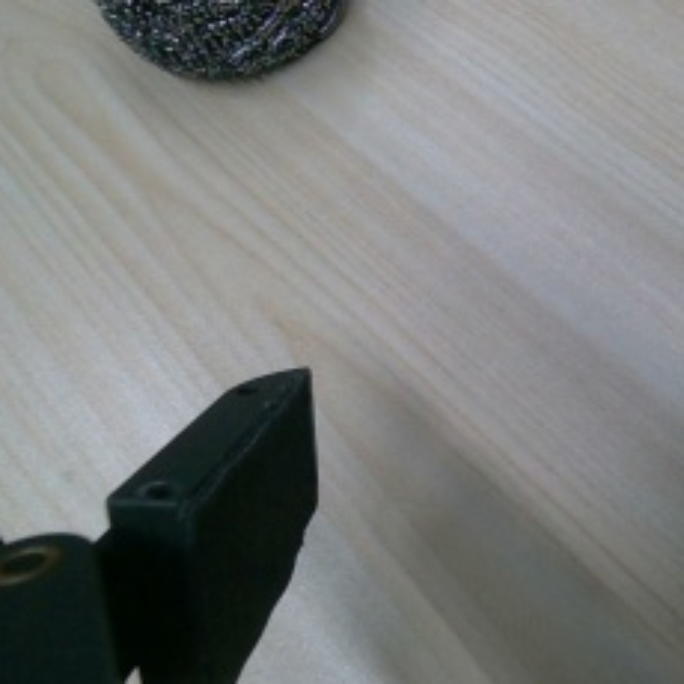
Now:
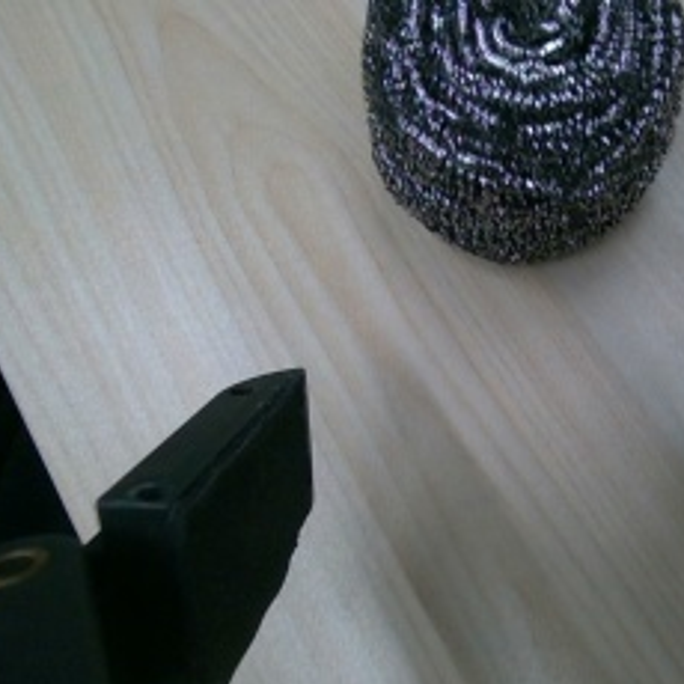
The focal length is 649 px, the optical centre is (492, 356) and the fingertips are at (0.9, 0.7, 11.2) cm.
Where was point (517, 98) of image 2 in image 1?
out of view
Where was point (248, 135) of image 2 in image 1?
[17, 46]
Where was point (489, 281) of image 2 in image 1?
[231, 103]
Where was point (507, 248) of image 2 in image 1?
[228, 63]
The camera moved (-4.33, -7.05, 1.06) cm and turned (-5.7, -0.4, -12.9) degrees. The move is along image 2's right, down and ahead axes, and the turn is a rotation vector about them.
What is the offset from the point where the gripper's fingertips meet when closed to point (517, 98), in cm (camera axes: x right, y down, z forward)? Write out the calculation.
Match in image 1: out of view, so can't triangulate
Depth by eye ≈ 10.1 cm
Right of the camera = (x - centre x) * depth / focal length = (517 - 492) * 10.1 / 649 = 0.4 cm
Down from the camera = (y - centre y) * depth / focal length = (98 - 356) * 10.1 / 649 = -4.0 cm
From the fingertips = (right, down, depth) - fingertips = (0.4, -4.0, 10.1) - (0.9, 0.7, 11.2) = (-0.5, -4.7, -1.1) cm
Between the fingers? no
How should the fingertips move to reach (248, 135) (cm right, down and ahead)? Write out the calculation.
Match in image 1: (17, 46)
Lens distortion: small
Corrected for the turn = (17, 46) rotated by (5.7, 0.4, 12.9) degrees = (87, -142)
Shift in y = -142 - 135 = -277 px
Pixels from centre = -142 - 356 = -498 px
Depth = (focal length * move down - pixels from centre * move ahead) / shift = (649 * (-7.05) - (-498) * 1.06) / (-277) = (-4575.45 - (-527.88)) / (-277) = -4047.57 / (-277) = 14.6 cm
Right of the camera = (x - centre x) * depth / focal length = (248 - 492) * 14.6 / 649 = -5.5 cm
Down from the camera = (y - centre y) * depth / focal length = (135 - 356) * 14.6 / 649 = -5.0 cm
From the fingertips = (right, down, depth) - fingertips = (-5.5, -5.0, 14.6) - (0.9, 0.7, 11.2) = (-6.4, -5.7, 3.4) cm
Between the fingers? no
